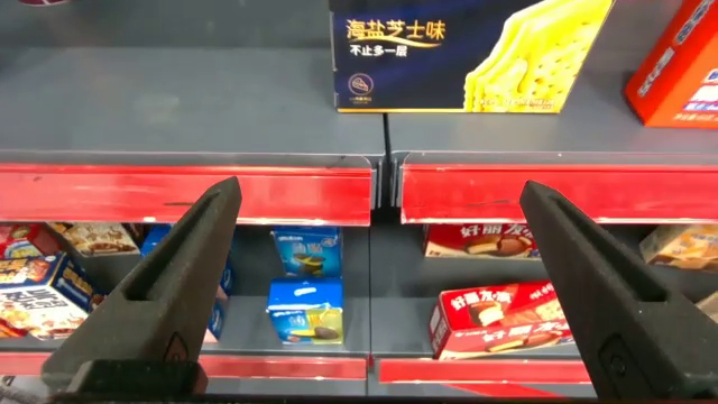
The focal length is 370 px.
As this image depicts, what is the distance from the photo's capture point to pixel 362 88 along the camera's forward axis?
251 millimetres

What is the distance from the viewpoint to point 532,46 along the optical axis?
225 millimetres

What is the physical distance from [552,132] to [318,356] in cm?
47.0

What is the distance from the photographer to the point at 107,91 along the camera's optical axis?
11.39 inches

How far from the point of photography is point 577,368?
54.8 cm

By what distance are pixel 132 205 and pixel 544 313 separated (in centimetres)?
49.2

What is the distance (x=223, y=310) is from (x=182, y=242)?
56.4cm

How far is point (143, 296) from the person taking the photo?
0.256ft

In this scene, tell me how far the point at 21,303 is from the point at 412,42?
608 millimetres

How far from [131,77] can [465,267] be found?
56.0 cm

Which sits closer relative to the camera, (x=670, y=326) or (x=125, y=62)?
(x=670, y=326)

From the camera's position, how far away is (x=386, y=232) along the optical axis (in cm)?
69.4

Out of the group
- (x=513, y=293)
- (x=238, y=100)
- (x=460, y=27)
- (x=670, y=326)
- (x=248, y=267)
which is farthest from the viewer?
(x=248, y=267)

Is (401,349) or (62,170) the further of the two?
(401,349)

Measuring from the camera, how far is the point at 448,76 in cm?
24.3

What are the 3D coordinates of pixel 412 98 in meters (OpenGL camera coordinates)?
(0.038, 0.072, -0.256)

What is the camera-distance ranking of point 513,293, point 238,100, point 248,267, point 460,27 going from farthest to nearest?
point 248,267
point 513,293
point 238,100
point 460,27

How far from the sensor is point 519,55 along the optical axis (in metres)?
0.230

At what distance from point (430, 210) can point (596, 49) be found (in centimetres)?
22.7

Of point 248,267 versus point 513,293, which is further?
point 248,267

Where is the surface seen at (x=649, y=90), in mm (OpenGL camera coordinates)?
(200, 76, -249)

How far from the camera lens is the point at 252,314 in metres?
0.599

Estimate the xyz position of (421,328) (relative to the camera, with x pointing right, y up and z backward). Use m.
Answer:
(0.103, -0.206, -0.589)
